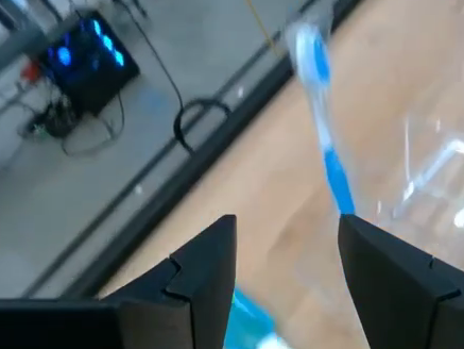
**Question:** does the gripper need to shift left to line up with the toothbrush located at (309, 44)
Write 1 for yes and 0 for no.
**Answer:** 0

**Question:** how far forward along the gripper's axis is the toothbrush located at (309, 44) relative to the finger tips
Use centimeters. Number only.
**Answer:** 9.1

